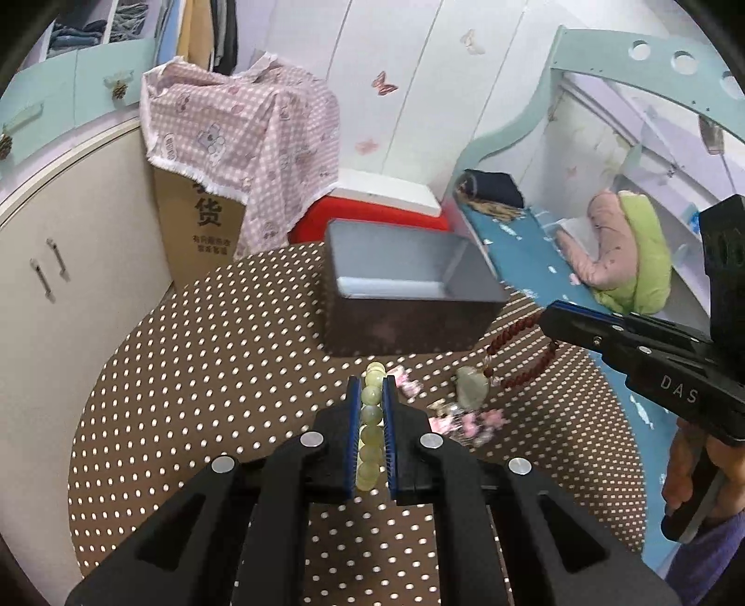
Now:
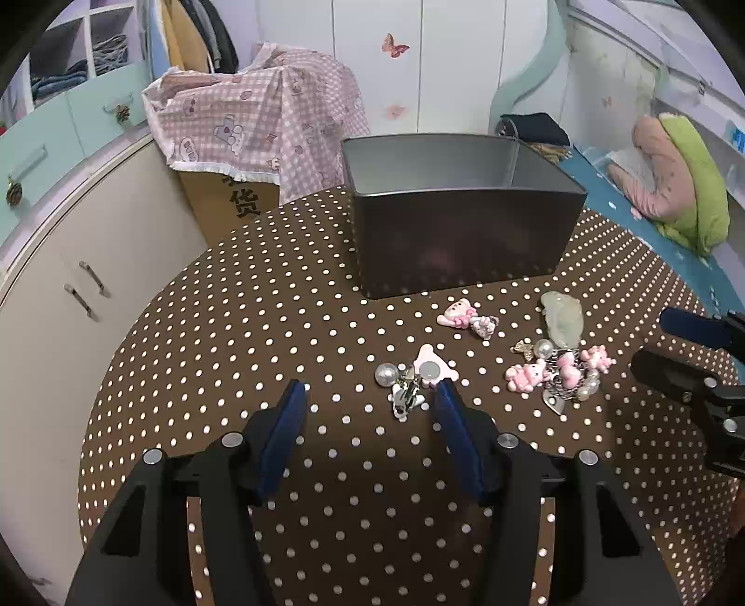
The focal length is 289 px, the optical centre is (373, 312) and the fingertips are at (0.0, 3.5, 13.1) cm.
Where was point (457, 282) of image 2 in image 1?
[396, 351]
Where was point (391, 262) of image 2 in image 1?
[353, 336]
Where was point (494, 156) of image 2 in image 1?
[446, 252]
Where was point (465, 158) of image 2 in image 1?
[422, 253]
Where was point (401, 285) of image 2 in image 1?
[355, 349]
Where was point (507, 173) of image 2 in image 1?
[450, 266]
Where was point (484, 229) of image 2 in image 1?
[424, 322]
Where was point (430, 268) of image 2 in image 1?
[378, 339]
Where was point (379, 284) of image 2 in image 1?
[339, 347]
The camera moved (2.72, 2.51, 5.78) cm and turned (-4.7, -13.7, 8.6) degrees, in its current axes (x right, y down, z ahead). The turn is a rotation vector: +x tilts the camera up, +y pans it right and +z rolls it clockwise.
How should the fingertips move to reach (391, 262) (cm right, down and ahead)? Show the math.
Same point in image 1: (353, 336)
Lens distortion: small
Without the rotation = (353, 336) rotated by (4.7, 13.7, -8.6) degrees = (424, 310)
Disparity in y = 310 - 262 = 48 px
Pixels from centre = 310 - 312 = -2 px
Depth = (focal length · move down - pixels from centre · move ahead) / disparity = (289 · 2.51 - (-2) · 5.78) / 48 = (725.39 - (-11.56)) / 48 = 736.95 / 48 = 15.4 cm
Right of the camera = (x - centre x) · depth / focal length = (391 - 373) · 15.4 / 289 = 1.0 cm
Down from the camera = (y - centre y) · depth / focal length = (262 - 312) · 15.4 / 289 = -2.7 cm
Offset = (right, down, depth) - fingertips = (1.0, -2.7, 15.4) - (0.0, 3.5, 13.1) = (1.0, -6.2, 2.3) cm
Would the fingertips close on that exact spot? no
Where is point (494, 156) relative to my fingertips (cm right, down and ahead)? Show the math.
Same point in image 1: (446, 252)
Lens distortion: too large to triangulate
Depth ≈ 19.2 cm
Right of the camera ≈ 9.7 cm
Down from the camera ≈ -12.5 cm
Offset = (right, down, depth) - fingertips = (9.7, -12.5, 19.2) - (0.0, 3.5, 13.1) = (9.7, -16.0, 6.1) cm
Would the fingertips close on that exact spot? no
